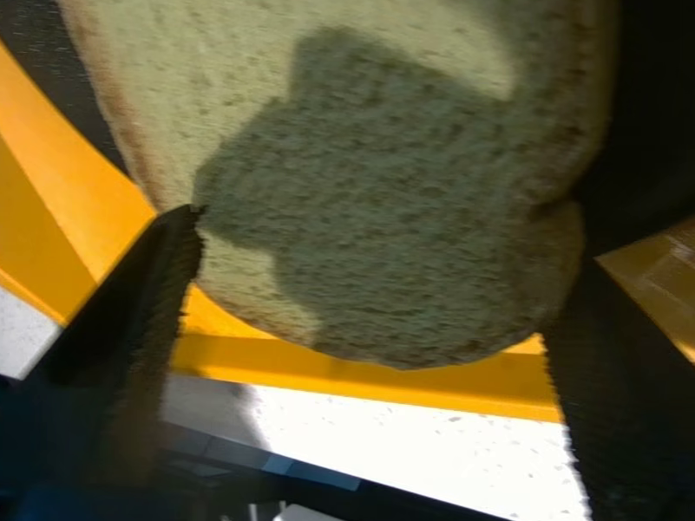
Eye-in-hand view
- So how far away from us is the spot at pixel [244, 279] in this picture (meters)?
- 0.117 meters
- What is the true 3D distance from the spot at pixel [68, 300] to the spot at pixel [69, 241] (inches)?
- 1.0 inches
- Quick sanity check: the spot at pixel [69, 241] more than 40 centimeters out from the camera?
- nope
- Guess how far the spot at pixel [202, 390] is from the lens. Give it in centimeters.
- 24.6 centimeters
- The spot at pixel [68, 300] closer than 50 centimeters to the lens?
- yep
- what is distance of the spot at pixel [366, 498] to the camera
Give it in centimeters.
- 44.8 centimeters
